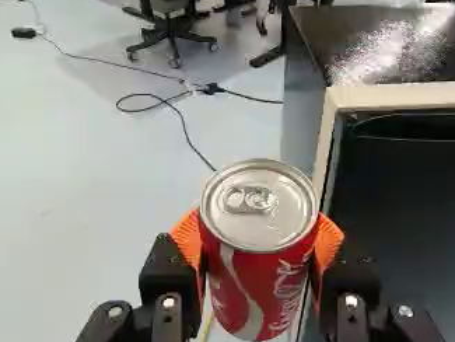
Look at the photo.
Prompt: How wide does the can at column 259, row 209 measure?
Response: Roughly 5.1 cm.

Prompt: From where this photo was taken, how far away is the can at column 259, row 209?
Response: About 15.8 cm from the camera.

